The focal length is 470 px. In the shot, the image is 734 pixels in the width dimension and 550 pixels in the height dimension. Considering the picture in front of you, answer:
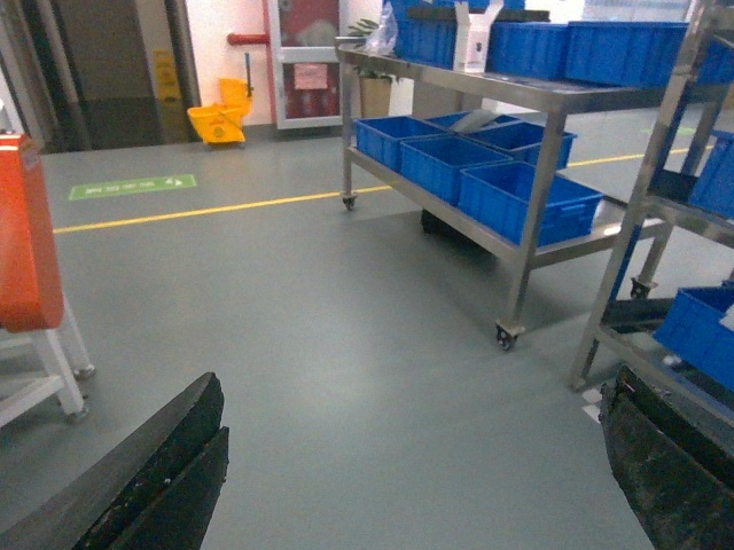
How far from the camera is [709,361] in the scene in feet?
3.93

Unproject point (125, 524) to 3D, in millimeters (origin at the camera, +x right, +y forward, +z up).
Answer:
(-38, 70, -36)

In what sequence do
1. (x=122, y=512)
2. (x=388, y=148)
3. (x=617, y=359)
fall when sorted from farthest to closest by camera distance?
(x=388, y=148) > (x=617, y=359) > (x=122, y=512)

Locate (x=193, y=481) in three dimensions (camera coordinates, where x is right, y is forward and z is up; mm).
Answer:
(-35, 87, -37)

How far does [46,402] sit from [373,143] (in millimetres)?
1771

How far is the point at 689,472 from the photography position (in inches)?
2.94

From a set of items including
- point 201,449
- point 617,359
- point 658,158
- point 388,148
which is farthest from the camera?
point 388,148

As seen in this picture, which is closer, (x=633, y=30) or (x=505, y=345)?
(x=633, y=30)

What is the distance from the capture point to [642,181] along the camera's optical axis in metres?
1.15

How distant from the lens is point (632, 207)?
1.19 metres

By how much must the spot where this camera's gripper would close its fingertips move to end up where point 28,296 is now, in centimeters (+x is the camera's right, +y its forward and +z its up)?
(-76.8, 90.3, 0.2)

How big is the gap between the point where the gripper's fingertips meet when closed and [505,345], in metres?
1.66

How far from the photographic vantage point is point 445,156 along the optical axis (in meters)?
2.28

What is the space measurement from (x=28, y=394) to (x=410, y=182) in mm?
1597

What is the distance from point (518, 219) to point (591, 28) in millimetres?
622

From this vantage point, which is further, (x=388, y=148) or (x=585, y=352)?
(x=388, y=148)

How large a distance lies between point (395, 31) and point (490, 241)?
1199mm

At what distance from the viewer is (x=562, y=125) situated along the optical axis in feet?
4.19

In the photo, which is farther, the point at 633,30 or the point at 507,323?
the point at 507,323

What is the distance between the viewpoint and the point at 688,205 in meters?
1.13

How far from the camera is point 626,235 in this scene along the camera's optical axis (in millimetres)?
1223

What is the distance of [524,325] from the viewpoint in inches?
71.99

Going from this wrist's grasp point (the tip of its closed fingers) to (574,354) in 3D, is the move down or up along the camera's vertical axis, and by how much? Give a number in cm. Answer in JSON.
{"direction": "down", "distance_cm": 22.6}

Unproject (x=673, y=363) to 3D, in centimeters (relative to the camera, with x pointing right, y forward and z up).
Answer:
(81.8, 127.1, -21.3)

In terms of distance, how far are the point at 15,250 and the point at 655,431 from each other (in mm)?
1244

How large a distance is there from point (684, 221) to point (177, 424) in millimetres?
1257

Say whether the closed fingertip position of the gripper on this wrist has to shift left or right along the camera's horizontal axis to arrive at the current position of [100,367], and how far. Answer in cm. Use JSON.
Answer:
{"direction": "left", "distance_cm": 95.7}
